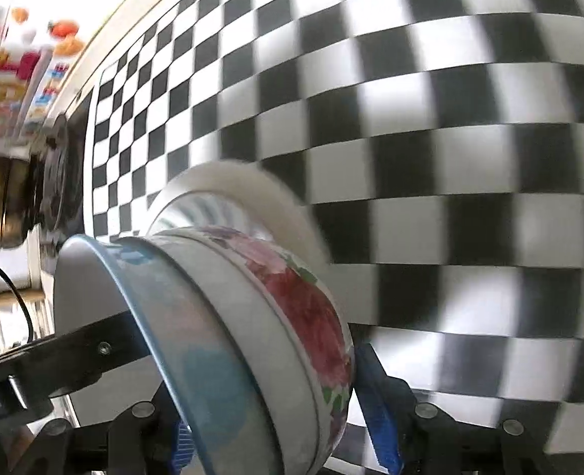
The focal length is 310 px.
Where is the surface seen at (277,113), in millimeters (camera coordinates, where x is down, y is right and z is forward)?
(-91, -10, 216)

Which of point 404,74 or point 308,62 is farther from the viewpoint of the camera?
point 308,62

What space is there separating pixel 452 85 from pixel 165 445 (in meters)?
0.204

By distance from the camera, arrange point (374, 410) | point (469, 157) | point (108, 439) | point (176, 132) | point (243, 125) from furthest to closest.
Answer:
1. point (176, 132)
2. point (243, 125)
3. point (469, 157)
4. point (374, 410)
5. point (108, 439)

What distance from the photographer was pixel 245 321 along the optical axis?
0.235 ft

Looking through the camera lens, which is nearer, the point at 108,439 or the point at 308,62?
the point at 108,439

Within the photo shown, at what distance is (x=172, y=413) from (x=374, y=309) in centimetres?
13.7

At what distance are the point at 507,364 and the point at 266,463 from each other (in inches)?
5.71

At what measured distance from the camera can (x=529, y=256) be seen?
4.96 inches

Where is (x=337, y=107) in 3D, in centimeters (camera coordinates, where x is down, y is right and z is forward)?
(-8.5, 2.9, 18.8)

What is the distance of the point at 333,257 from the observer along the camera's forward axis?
19.6cm

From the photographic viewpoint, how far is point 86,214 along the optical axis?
42.7cm

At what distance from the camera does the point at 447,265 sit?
15.4cm

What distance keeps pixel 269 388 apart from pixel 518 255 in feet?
0.463

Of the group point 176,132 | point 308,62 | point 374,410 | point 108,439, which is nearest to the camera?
point 108,439

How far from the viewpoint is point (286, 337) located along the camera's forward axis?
76 mm

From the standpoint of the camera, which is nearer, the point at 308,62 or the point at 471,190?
the point at 471,190

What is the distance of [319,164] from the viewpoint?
0.198 m

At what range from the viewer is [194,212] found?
0.703ft

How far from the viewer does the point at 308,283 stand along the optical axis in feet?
0.324

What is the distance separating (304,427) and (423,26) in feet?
0.701

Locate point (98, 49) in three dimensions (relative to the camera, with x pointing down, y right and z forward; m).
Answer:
(-0.353, -0.341, 0.406)

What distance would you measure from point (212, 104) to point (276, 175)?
104mm
